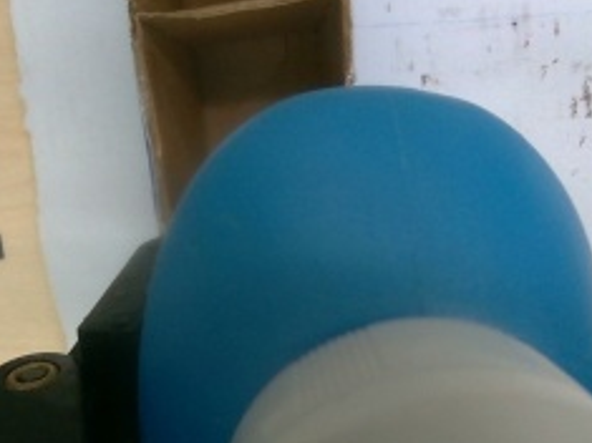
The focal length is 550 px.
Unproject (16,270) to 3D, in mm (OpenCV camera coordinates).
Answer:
(-237, 42, 457)

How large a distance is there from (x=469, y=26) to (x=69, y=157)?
322 mm

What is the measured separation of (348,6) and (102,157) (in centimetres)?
25.7

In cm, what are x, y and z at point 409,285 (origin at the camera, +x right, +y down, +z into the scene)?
(1.5, 0.9, 7.5)

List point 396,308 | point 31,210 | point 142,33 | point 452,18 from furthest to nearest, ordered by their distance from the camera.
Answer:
point 31,210, point 452,18, point 142,33, point 396,308

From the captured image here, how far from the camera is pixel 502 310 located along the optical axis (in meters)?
0.076

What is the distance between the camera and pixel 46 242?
0.446m

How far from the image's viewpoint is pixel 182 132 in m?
0.331

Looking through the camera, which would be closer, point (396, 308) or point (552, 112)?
point (396, 308)

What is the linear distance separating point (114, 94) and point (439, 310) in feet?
1.302

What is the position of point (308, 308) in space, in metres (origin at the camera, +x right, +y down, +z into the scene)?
(0.002, 0.012, 0.075)

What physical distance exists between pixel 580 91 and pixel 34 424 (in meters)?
0.449

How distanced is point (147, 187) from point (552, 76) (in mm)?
323

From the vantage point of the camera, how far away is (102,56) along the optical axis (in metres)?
0.415

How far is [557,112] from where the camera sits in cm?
42.3

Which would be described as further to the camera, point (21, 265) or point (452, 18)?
point (21, 265)

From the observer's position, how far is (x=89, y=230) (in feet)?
1.446

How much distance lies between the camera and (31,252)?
17.87 inches

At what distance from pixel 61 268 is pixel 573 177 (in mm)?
418

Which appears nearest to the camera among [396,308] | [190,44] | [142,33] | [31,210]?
[396,308]

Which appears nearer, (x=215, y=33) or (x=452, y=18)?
(x=215, y=33)

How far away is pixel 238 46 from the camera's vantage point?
1.339 ft

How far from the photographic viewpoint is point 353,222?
7.8 cm
